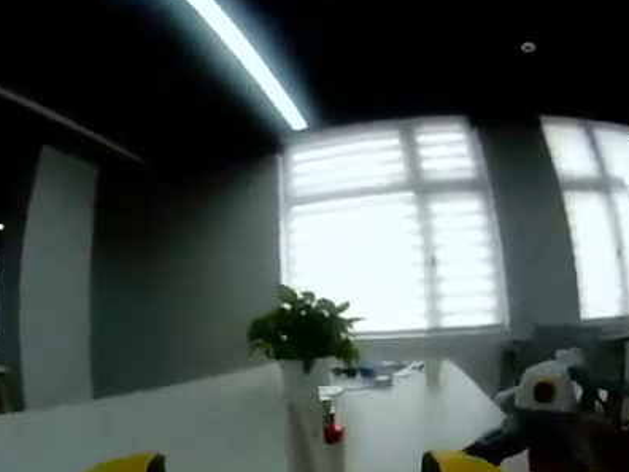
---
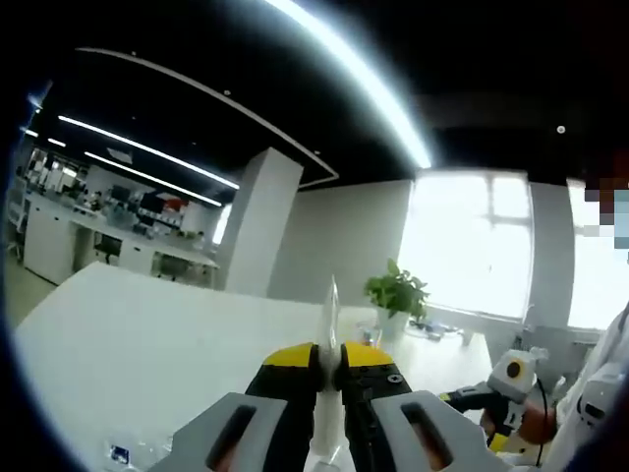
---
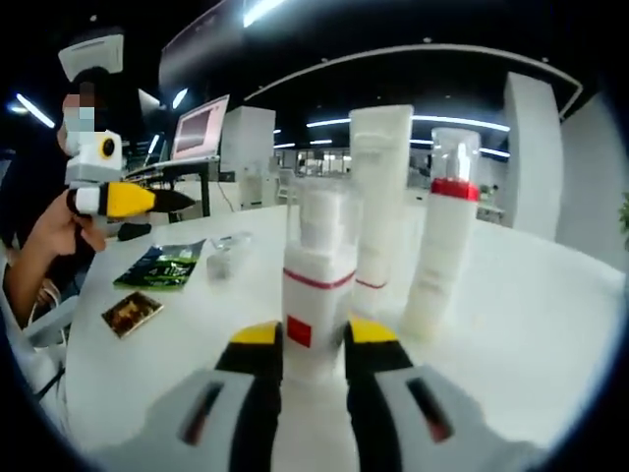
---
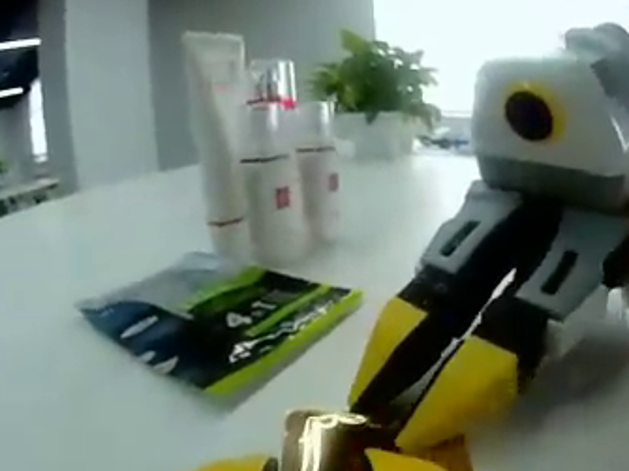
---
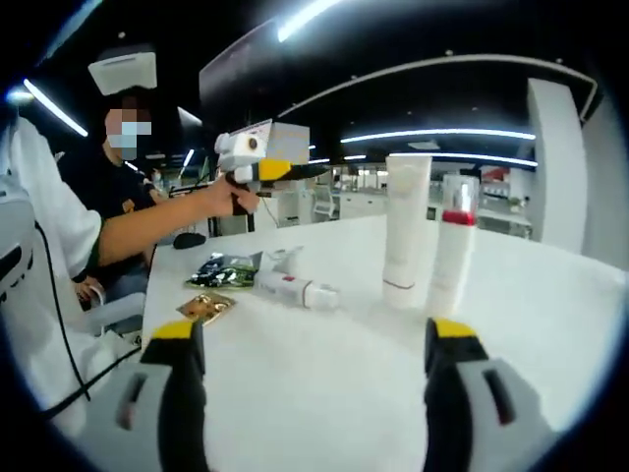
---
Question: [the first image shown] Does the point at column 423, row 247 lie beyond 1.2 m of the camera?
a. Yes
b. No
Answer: a

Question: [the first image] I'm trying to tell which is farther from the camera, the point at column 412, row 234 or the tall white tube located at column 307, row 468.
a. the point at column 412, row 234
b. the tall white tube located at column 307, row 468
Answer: a

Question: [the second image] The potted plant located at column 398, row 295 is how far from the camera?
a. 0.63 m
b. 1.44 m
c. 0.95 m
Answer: c

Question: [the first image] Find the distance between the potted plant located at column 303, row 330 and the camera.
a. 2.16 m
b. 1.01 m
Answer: b

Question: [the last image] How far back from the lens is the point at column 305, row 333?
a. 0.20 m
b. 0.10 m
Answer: a

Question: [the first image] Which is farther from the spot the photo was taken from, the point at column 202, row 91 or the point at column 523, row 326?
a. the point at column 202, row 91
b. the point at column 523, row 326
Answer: a

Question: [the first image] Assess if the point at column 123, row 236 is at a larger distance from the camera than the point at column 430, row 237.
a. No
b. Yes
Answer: b

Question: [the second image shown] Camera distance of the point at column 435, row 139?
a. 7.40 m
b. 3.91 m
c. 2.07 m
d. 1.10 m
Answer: c

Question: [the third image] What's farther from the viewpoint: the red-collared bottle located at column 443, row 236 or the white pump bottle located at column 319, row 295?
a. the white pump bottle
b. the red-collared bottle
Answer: b

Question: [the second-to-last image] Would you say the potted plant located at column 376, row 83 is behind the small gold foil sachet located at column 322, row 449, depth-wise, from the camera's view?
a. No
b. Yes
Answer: b

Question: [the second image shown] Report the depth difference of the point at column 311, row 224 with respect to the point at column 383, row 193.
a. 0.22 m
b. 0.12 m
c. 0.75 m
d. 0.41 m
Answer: c

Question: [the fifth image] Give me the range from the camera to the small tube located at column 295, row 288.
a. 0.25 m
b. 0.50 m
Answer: a

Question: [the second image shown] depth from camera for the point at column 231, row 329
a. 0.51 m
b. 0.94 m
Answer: a

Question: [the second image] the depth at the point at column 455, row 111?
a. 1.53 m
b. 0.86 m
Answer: a

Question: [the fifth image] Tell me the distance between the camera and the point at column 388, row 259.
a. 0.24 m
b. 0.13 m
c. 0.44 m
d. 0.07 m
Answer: a

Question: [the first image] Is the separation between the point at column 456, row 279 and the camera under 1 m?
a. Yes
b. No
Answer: b

